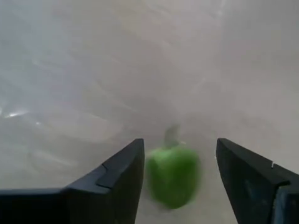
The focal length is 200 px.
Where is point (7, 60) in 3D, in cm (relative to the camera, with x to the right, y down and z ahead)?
(-9.6, -3.5, 14.4)

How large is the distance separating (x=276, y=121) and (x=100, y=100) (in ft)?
0.40

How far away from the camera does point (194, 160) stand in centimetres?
13.5

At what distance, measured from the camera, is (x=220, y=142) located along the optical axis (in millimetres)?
100

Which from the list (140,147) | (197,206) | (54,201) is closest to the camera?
(54,201)

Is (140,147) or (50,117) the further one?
(50,117)

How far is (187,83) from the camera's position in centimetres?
13.9

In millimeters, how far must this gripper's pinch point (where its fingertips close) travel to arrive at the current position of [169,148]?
29

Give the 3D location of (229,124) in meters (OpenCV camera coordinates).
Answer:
(0.055, 0.009, 0.136)

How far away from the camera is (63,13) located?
14.5cm

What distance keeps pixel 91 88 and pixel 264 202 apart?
0.389ft

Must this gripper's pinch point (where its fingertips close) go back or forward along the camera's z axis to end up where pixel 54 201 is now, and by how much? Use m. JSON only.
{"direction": "back", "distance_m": 0.073}

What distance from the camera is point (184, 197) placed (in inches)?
5.26

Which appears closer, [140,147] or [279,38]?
[140,147]

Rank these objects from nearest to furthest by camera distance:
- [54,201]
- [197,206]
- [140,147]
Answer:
1. [54,201]
2. [140,147]
3. [197,206]

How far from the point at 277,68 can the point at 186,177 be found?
101mm

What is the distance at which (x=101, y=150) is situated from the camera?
13.8cm

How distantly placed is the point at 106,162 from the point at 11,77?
110 mm

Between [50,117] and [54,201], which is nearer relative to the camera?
[54,201]

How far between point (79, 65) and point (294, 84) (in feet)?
0.50

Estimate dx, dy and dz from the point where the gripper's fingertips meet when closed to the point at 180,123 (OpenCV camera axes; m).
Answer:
(0.002, -0.011, 0.029)

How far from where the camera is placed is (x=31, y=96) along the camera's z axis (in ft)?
0.46

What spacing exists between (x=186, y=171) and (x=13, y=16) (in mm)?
159

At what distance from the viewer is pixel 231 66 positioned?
0.456 ft

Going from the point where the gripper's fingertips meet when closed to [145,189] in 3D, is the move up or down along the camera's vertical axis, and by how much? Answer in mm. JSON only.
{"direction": "down", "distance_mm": 33}

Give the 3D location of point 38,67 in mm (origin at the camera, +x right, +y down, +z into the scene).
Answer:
(-75, -30, 143)

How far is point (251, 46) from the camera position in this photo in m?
0.14
